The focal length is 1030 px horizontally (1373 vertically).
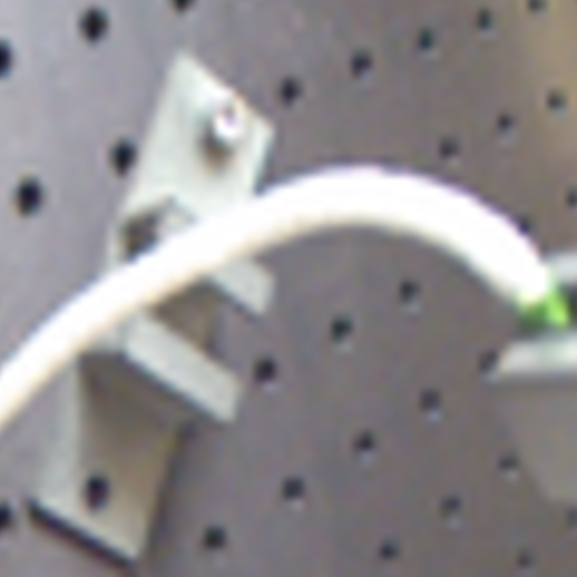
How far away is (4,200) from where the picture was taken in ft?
0.722

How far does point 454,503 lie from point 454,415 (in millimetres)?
20

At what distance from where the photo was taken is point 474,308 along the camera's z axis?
29.7cm

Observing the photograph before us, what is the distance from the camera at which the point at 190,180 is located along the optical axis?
0.798 feet

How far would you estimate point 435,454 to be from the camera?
0.943 feet

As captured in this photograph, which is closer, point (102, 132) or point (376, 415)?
point (102, 132)

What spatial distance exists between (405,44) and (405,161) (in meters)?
0.025

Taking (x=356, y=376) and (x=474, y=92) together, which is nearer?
(x=356, y=376)

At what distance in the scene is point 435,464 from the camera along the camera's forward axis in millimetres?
287

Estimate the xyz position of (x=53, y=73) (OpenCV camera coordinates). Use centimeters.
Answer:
(-5.3, -3.7, 22.7)

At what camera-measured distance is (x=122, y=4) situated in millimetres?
237

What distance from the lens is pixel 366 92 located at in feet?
0.907

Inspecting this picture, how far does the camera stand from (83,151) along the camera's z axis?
231mm

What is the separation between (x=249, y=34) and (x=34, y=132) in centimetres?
6.1

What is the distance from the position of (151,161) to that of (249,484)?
0.065m

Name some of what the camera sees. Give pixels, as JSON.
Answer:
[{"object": "fixture", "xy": [151, 327]}, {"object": "cable", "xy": [278, 229]}]

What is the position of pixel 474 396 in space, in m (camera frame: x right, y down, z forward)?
(0.054, 0.023, 0.297)

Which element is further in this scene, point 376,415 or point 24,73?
point 376,415
